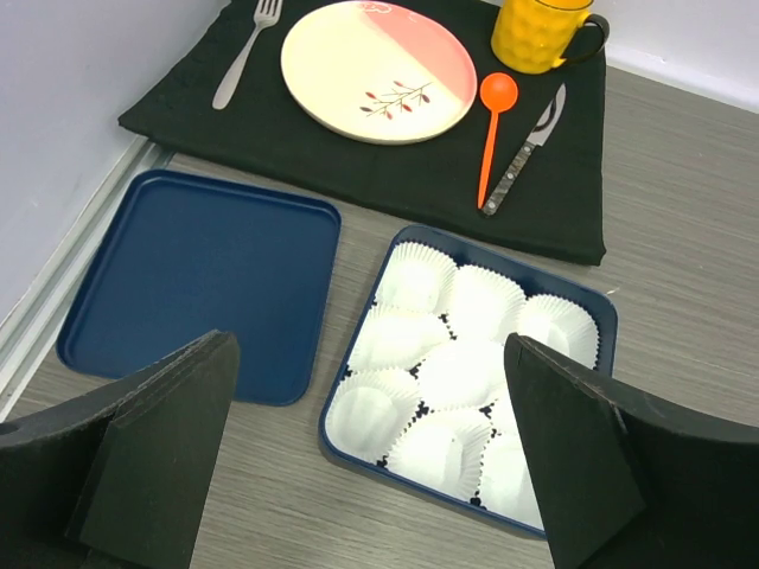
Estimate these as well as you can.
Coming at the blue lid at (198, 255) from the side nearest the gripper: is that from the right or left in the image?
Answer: right
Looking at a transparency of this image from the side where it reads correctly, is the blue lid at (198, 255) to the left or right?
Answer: left
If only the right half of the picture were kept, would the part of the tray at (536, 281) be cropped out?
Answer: no
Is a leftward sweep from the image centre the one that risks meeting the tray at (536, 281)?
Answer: no
